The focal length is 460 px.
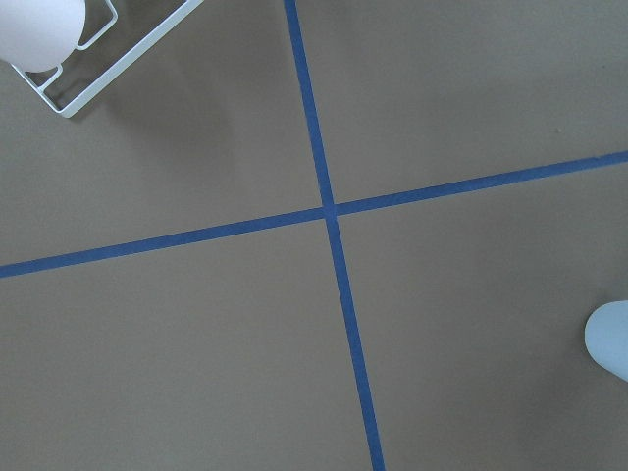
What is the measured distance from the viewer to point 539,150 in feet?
1.280

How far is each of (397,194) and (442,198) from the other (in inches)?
1.49

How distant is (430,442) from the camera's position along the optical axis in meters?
0.380

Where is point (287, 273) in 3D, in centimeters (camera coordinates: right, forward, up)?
(-2.3, 38.5, -3.0)

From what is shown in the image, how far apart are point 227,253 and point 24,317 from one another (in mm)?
179

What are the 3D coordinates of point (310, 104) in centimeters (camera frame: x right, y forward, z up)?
(-0.3, 39.1, 11.4)

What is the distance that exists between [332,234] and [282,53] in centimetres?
16.2

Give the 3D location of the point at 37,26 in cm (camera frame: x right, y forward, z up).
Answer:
(-17.3, 28.3, 13.2)

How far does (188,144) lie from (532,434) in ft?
1.240

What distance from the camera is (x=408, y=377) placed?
0.382m

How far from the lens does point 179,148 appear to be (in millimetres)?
389

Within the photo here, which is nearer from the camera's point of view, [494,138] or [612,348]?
[612,348]

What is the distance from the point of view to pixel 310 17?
395 mm

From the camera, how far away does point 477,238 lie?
1.269ft

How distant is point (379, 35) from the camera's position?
394 mm

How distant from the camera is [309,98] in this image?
391mm

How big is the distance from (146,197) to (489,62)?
0.316 meters

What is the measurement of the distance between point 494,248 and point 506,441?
161 millimetres

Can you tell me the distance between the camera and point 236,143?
0.390m
